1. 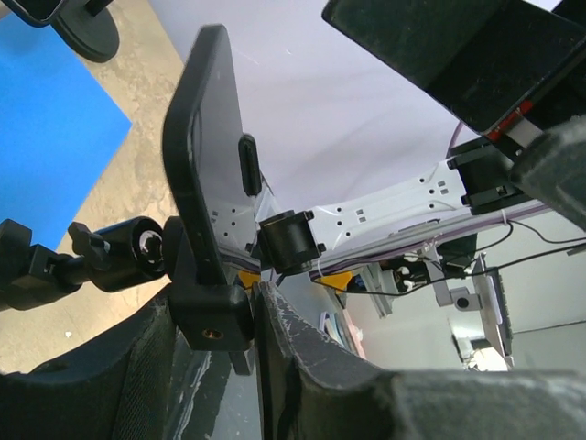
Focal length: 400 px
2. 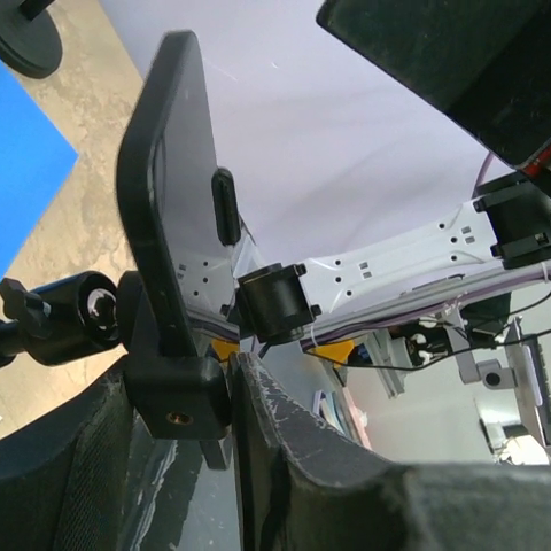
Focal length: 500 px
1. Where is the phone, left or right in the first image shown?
left
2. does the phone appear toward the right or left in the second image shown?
left
